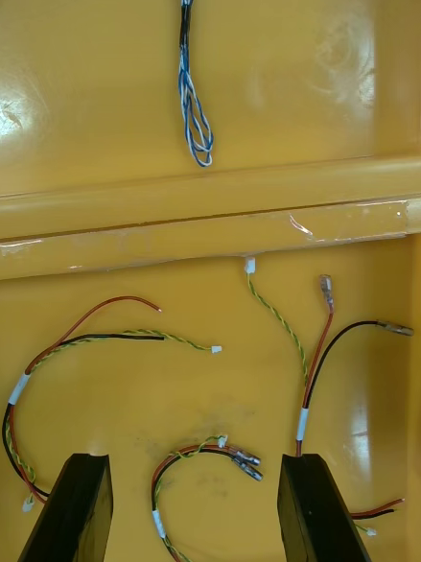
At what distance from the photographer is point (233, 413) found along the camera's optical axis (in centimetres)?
24.3

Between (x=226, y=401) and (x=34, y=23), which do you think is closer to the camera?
(x=34, y=23)

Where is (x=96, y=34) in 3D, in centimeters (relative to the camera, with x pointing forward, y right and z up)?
(19.1, -5.9, 12.7)

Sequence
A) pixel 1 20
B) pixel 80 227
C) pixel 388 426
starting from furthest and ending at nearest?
pixel 388 426 > pixel 1 20 > pixel 80 227

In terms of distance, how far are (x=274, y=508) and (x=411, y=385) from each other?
0.12 meters

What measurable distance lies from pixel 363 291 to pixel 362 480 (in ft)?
0.44

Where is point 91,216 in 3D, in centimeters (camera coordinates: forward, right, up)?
(15.0, -4.8, 2.6)

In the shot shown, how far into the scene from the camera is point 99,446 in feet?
0.80

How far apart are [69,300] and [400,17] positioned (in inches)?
9.30

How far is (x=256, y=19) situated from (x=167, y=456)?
261 mm

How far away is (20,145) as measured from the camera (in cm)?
20.1

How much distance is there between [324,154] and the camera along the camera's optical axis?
0.696 feet

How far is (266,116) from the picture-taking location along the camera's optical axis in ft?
0.68

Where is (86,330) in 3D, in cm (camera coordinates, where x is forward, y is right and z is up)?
(22.5, -7.4, -3.0)

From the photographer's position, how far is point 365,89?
0.21 m

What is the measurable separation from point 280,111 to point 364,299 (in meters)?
0.12

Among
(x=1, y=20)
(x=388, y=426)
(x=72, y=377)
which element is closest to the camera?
(x=1, y=20)

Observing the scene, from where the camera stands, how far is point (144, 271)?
22.0cm

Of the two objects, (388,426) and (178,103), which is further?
(388,426)

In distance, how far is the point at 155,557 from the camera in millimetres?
265

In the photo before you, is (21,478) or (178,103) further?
(21,478)

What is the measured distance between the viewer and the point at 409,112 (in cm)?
21.0

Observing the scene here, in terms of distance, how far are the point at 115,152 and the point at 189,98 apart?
4.9 cm
